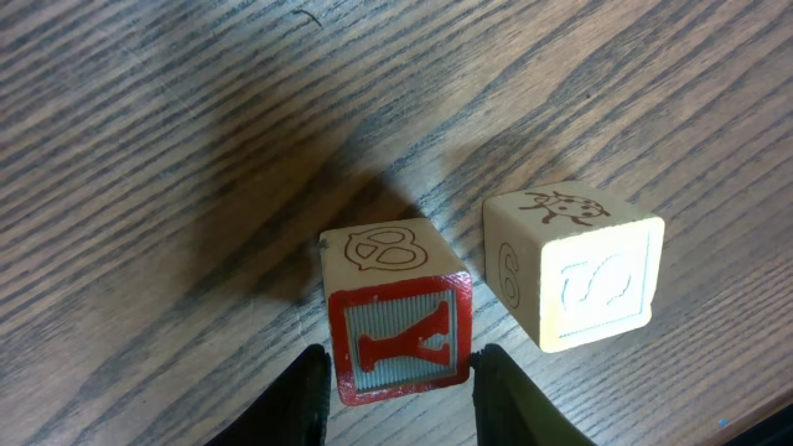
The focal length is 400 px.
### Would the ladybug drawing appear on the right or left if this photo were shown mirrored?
left

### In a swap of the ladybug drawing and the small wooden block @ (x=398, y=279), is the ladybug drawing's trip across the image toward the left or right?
left

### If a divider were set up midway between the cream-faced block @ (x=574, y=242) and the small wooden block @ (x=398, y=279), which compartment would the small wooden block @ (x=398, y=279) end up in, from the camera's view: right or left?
left

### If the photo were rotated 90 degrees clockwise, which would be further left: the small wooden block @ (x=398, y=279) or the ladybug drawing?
the small wooden block

